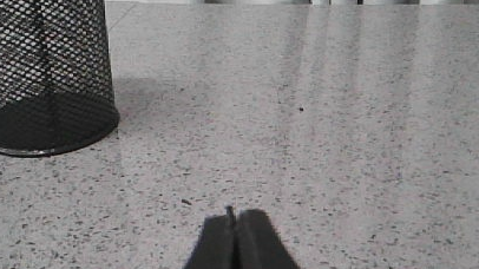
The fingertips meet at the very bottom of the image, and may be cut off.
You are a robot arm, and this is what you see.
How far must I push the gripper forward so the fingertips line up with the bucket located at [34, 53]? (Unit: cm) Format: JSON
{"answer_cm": 19.3}

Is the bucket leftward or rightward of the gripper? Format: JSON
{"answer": "left"}

